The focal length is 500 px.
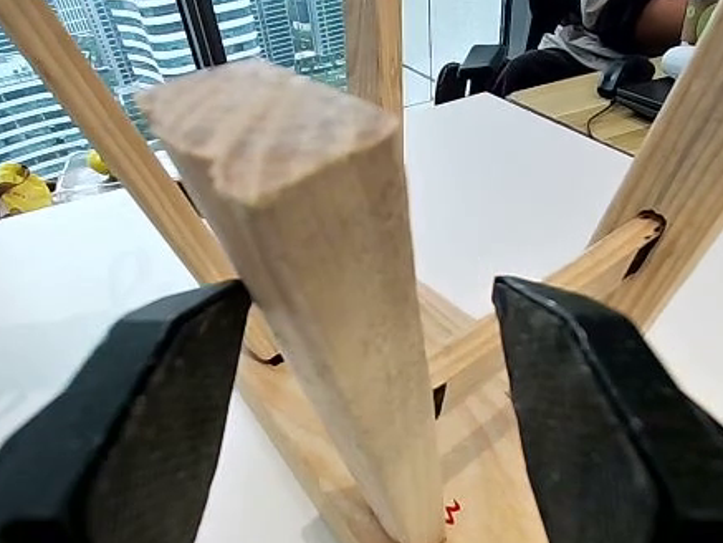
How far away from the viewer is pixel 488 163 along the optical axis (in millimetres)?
537

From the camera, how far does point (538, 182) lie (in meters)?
0.493

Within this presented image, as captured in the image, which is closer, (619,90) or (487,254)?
(487,254)

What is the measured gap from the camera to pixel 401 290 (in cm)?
9.1

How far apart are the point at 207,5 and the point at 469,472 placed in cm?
140.4

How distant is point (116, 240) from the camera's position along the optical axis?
493 millimetres

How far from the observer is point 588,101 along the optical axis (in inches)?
26.07

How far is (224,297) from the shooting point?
8.9 centimetres

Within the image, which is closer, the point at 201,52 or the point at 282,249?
the point at 282,249

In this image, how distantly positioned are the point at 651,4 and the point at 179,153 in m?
1.132

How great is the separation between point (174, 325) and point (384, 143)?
0.132 feet

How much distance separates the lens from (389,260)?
85 millimetres

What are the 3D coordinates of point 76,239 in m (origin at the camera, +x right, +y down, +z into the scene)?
(-0.281, -0.032, 0.503)

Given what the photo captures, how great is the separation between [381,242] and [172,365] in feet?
0.118

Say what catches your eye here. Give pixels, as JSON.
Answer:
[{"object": "crossbar", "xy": [604, 267]}]

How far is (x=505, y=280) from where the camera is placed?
0.095 metres

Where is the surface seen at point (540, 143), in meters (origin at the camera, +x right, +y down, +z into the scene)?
(0.203, -0.146, 0.563)

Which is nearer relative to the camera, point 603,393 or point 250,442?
point 603,393
